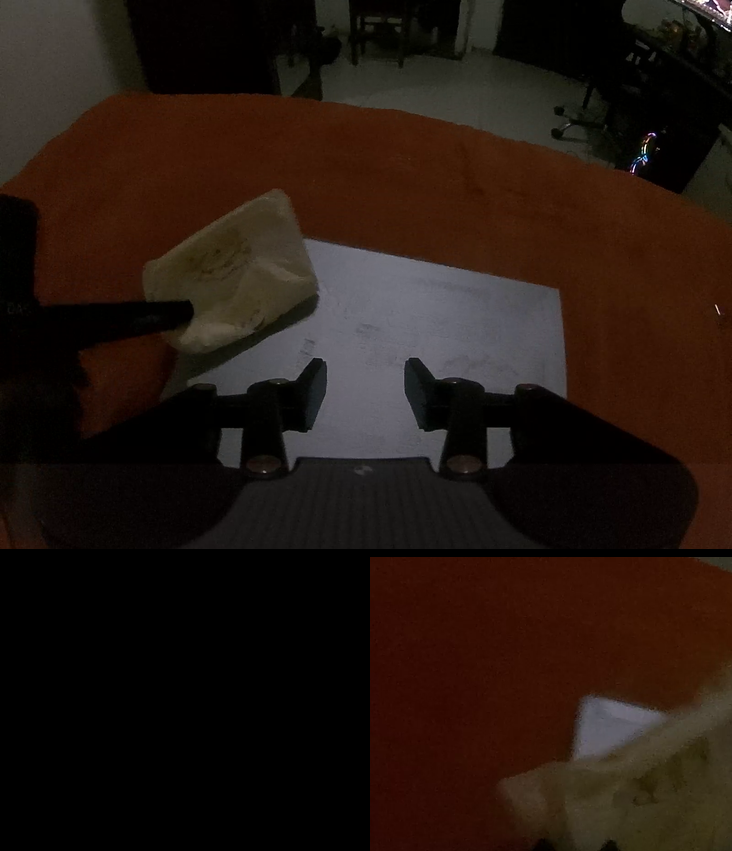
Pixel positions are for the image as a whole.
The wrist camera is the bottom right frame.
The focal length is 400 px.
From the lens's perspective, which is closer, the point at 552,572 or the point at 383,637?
the point at 383,637

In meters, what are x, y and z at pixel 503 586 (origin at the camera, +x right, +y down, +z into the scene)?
(-0.053, -0.130, 0.424)

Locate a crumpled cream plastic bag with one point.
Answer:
[667,790]

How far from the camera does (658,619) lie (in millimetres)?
422

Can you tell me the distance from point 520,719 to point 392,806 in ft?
0.38

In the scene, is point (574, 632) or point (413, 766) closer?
point (413, 766)

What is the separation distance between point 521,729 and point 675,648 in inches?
7.54

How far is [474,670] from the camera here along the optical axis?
333mm

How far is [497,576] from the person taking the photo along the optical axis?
0.44 meters

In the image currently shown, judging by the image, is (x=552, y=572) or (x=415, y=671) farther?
(x=552, y=572)

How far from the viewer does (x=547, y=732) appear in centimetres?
29.9

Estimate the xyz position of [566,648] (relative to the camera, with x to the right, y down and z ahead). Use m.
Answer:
(0.013, -0.051, 0.366)

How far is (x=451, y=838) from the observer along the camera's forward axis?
23.3cm

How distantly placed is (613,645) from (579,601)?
76 millimetres

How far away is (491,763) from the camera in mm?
275

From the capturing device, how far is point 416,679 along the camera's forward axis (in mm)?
318

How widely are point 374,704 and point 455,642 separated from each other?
95 mm

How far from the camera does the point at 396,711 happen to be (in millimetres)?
294
